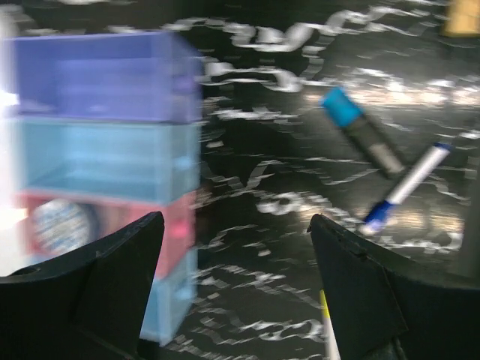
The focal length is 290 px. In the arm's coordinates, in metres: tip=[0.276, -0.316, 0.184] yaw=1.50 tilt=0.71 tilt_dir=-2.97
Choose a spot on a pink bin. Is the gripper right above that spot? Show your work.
Pink bin: pixel (176, 240)
Spot straight below the gripper: (271, 171)
Error right in the image ≈ -0.092 m
Error up in the image ≈ -0.070 m
Image right, in the arm's axes = (cos(yaw), sin(yaw)) = (cos(1.50), sin(1.50)) = (0.071, 0.997)
Image up, in the arm's axes = (-sin(yaw), cos(yaw)) = (-0.997, 0.071)
Move = error right × image right + error up × image up = -0.092 × (0.071, 0.997) + (-0.070) × (-0.997, 0.071) = (0.063, -0.097) m
Goal = tip + move = (0.276, -0.316) + (0.063, -0.097) = (0.339, -0.413) m
Length of the move = √(0.063² + (-0.097)²) = 0.116 m
Lined up (within 0.02 m)? 0.116 ≥ 0.02, so no
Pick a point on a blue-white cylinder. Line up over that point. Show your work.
Blue-white cylinder: pixel (60, 225)
Spot straight below the gripper: (271, 171)
Error right in the image ≈ -0.209 m
Error up in the image ≈ -0.055 m
Image right, in the arm's axes = (cos(yaw), sin(yaw)) = (cos(1.50), sin(1.50)) = (0.071, 0.997)
Image up, in the arm's axes = (-sin(yaw), cos(yaw)) = (-0.997, 0.071)
Move = error right × image right + error up × image up = -0.209 × (0.071, 0.997) + (-0.055) × (-0.997, 0.071) = (0.040, -0.212) m
Goal = tip + move = (0.276, -0.316) + (0.040, -0.212) = (0.316, -0.528) m
Length of the move = √(0.040² + (-0.212)²) = 0.216 m
Lined up before the move (within 0.02 m)? 0.216 ≥ 0.02, so no
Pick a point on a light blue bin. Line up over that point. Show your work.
Light blue bin: pixel (105, 157)
Spot straight below the gripper: (271, 171)
Error right in the image ≈ -0.201 m
Error up in the image ≈ 0.009 m
Image right, in the arm's axes = (cos(yaw), sin(yaw)) = (cos(1.50), sin(1.50)) = (0.071, 0.997)
Image up, in the arm's axes = (-sin(yaw), cos(yaw)) = (-0.997, 0.071)
Move = error right × image right + error up × image up = -0.201 × (0.071, 0.997) + 0.009 × (-0.997, 0.071) = (-0.023, -0.200) m
Goal = tip + move = (0.276, -0.316) + (-0.023, -0.200) = (0.253, -0.516) m
Length of the move = √((-0.023)² + (-0.200)²) = 0.201 m
Lined up before the move (within 0.02 m)? 0.201 ≥ 0.02, so no
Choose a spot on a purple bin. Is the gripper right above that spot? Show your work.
Purple bin: pixel (97, 75)
Spot straight below the gripper: (271, 171)
Error right in the image ≈ -0.201 m
Error up in the image ≈ 0.104 m
Image right, in the arm's axes = (cos(yaw), sin(yaw)) = (cos(1.50), sin(1.50)) = (0.071, 0.997)
Image up, in the arm's axes = (-sin(yaw), cos(yaw)) = (-0.997, 0.071)
Move = error right × image right + error up × image up = -0.201 × (0.071, 0.997) + 0.104 × (-0.997, 0.071) = (-0.118, -0.193) m
Goal = tip + move = (0.276, -0.316) + (-0.118, -0.193) = (0.158, -0.509) m
Length of the move = √((-0.118)² + (-0.193)²) = 0.226 m
Lined up (within 0.02 m)? 0.226 ≥ 0.02, so no
